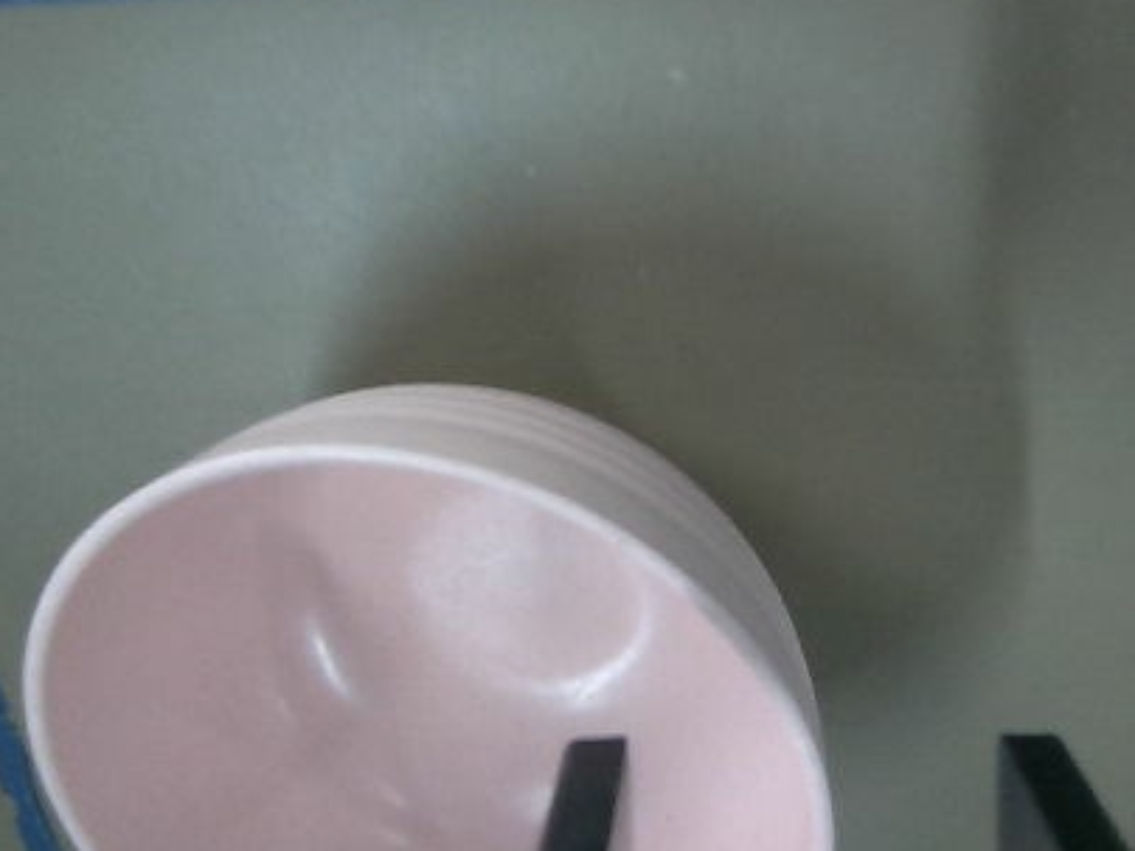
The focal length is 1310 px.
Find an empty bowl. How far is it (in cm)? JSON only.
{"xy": [349, 706], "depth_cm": 24.3}
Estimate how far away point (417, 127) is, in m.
0.200
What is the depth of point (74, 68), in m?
0.205
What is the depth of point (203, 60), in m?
0.201
